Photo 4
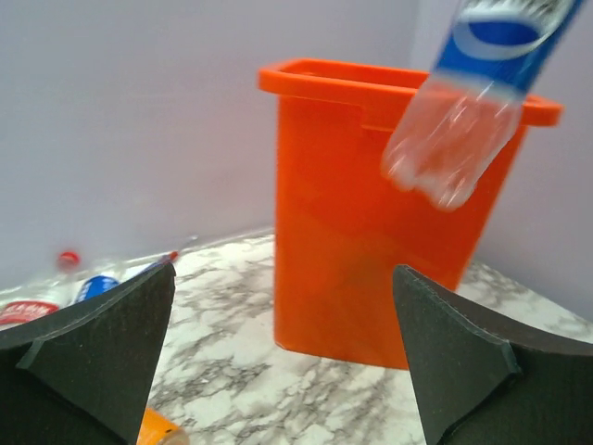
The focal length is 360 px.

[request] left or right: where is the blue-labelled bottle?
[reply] Right.
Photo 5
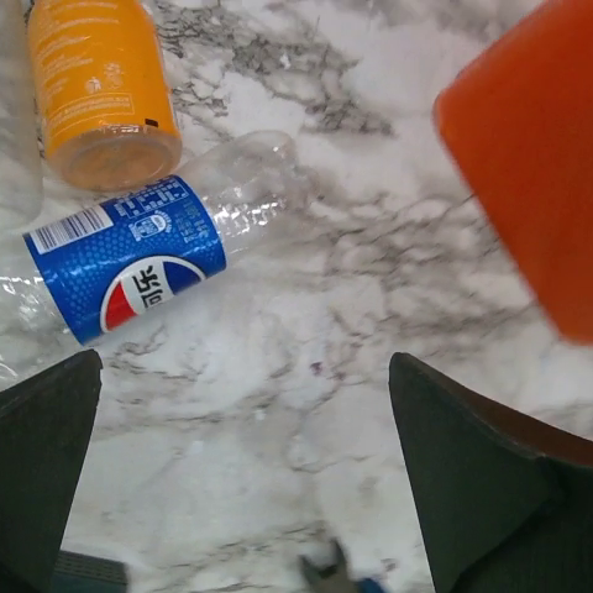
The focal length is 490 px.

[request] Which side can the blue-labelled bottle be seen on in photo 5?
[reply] Left.
